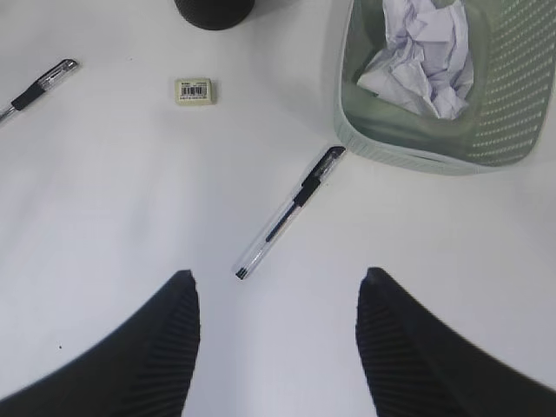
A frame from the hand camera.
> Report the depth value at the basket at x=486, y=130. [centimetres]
38
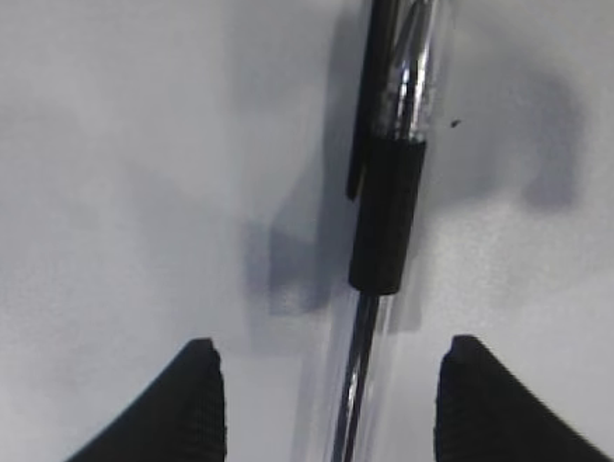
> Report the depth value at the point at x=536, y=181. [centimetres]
13
